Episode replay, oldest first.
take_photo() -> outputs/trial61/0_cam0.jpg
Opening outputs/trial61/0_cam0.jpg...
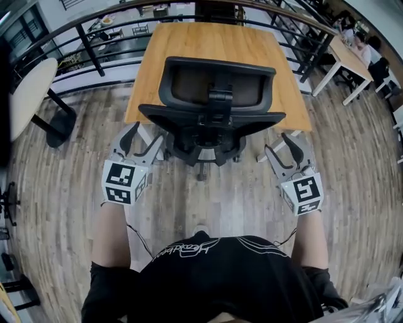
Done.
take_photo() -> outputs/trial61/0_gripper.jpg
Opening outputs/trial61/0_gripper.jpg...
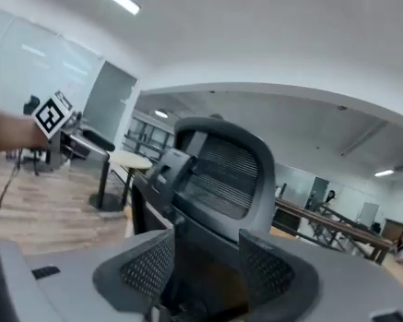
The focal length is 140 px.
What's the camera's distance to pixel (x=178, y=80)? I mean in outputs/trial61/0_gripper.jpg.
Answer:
229 centimetres
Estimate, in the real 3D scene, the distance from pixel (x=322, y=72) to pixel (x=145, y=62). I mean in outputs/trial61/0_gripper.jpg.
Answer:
345 centimetres
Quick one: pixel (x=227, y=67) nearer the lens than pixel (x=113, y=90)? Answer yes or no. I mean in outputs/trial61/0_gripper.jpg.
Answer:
yes
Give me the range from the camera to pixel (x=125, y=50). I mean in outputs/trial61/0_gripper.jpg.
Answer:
238 centimetres
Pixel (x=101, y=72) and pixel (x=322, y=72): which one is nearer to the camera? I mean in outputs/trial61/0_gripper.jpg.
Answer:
pixel (x=322, y=72)
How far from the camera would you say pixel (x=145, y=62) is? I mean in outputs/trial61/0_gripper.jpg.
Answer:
279 centimetres
